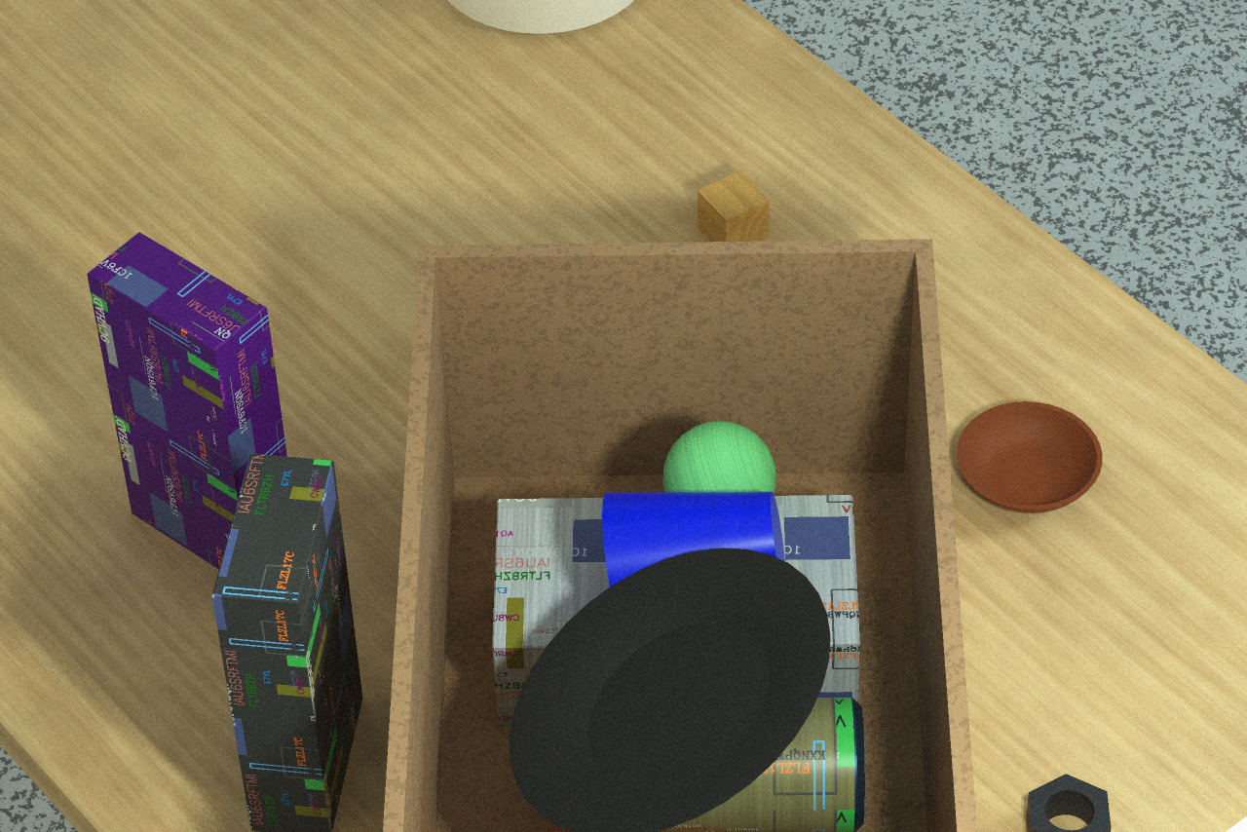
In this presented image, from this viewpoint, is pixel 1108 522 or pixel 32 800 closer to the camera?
pixel 1108 522

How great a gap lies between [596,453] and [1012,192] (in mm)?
1137

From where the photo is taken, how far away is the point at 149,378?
5.992 ft

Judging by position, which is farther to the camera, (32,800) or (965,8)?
(965,8)

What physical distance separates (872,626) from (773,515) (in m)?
0.146

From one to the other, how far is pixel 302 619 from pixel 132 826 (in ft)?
0.640

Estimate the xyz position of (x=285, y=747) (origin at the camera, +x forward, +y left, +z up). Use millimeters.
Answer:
(1737, 163, -160)

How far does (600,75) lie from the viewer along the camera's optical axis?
2.165 metres

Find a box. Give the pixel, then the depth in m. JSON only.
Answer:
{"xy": [288, 643], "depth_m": 1.677}

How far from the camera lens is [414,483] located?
5.641ft

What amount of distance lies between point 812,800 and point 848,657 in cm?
8.5

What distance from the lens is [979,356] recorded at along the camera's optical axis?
200.1cm

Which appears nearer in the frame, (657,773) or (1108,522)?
(657,773)

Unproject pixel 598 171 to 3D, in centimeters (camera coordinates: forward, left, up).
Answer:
(210.9, 1.5, 14.3)

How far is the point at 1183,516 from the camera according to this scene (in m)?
1.918

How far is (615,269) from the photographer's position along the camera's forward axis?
1828 mm

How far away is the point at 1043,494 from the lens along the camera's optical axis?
75.83 inches

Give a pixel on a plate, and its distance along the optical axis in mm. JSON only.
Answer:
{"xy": [669, 692], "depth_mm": 1687}

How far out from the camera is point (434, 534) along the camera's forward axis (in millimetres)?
1790
